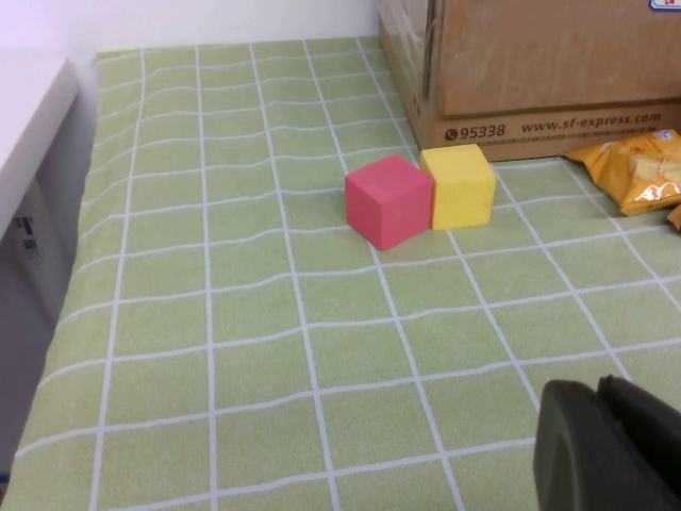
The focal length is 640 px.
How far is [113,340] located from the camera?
0.336 m

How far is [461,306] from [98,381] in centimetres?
19.0

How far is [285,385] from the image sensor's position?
0.311m

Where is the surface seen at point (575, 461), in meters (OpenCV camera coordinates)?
(0.031, 0.026, 0.085)

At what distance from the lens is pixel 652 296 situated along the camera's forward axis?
352mm

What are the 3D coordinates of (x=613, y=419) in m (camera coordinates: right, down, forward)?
(0.040, 0.023, 0.094)

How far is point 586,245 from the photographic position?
1.261 ft

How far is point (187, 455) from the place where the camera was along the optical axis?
285 mm

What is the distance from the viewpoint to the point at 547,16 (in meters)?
0.375

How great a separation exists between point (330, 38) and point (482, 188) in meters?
0.312

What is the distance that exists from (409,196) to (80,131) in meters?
0.424

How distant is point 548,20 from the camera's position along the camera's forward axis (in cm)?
37.7

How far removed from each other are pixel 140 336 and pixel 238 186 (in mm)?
141

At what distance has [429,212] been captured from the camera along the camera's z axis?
0.388m

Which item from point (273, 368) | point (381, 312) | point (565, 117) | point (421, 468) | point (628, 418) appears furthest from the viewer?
point (565, 117)

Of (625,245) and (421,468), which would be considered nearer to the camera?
(421,468)

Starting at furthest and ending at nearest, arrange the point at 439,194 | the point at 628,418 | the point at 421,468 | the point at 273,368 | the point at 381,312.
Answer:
1. the point at 439,194
2. the point at 381,312
3. the point at 273,368
4. the point at 421,468
5. the point at 628,418

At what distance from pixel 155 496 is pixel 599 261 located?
268mm

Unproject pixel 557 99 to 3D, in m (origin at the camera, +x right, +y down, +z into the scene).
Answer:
(0.141, -0.107, 0.417)

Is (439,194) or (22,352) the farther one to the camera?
(22,352)

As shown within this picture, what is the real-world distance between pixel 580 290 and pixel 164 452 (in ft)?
0.763

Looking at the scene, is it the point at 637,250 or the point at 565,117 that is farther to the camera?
the point at 565,117

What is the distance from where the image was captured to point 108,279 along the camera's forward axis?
372 millimetres
